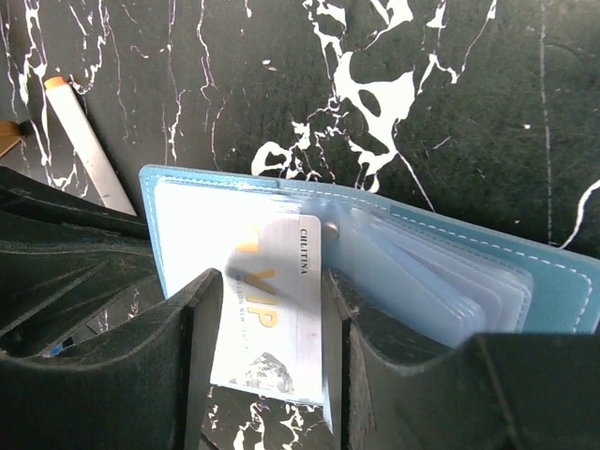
Give a pixel on the open teal-blue book-style card holder, and its distance along the optical axis in centimetres. -> x=553, y=277, 10.9 centimetres
